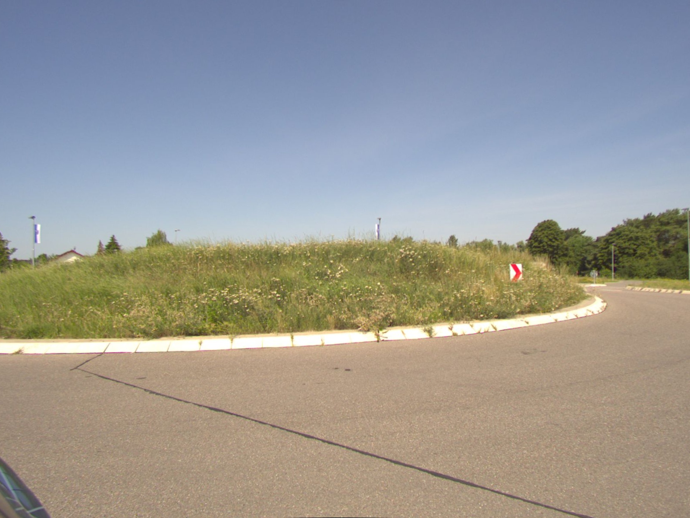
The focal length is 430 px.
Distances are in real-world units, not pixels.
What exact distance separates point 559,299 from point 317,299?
562cm

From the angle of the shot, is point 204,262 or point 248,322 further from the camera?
point 204,262

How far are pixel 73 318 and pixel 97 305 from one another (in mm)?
685

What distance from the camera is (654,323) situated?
9338mm

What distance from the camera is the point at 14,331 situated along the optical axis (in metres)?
7.84

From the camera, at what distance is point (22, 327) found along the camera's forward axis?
26.2 feet

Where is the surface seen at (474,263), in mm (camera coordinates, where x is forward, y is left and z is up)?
(12560, -3757, -125)

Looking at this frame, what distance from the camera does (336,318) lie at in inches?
323

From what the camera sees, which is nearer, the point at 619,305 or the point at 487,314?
the point at 487,314

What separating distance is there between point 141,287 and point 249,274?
2.67 m

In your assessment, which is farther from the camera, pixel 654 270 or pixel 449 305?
pixel 654 270

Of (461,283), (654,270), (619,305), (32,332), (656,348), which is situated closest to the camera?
(656,348)

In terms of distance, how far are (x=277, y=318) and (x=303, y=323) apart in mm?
644

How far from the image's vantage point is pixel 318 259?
41.7 ft

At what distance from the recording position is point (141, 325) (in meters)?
7.43

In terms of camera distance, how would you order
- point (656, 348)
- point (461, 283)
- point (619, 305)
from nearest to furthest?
1. point (656, 348)
2. point (461, 283)
3. point (619, 305)

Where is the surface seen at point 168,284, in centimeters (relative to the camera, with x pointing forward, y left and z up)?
(1112, 457, -64)

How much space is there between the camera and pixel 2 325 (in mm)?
8422

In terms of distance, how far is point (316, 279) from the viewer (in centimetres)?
1015

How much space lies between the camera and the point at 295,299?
27.6 feet

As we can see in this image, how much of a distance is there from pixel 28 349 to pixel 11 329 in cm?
139

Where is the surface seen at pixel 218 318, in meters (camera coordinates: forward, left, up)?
(8.09, 2.38, -1.09)

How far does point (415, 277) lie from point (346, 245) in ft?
9.96
